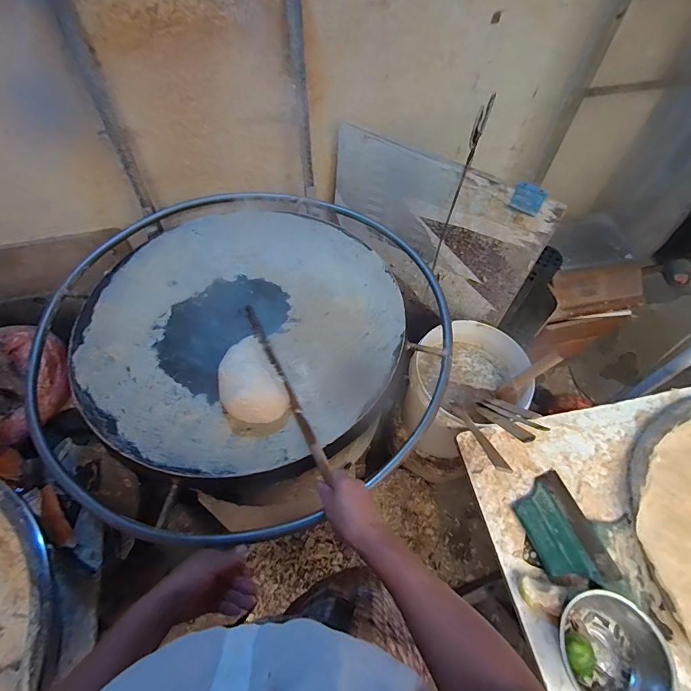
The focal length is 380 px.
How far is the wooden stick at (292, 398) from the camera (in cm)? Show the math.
Edges: (247, 305), (332, 485)
Real size ≈ 34.6 cm
Size in pixels = √((332 - 247)² + (485 - 305)²) = 199 px
Distance from the camera = focal length · real size / size in pixels = 380 · 34.6 / 199 = 66.1 cm
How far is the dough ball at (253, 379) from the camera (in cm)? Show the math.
Edges: (230, 347), (274, 422)
Real size ≈ 14.8 cm
Size in pixels = √((274 - 230)² + (422 - 347)²) = 87 px
Distance from the camera = focal length · real size / size in pixels = 380 · 14.8 / 87 = 64.6 cm
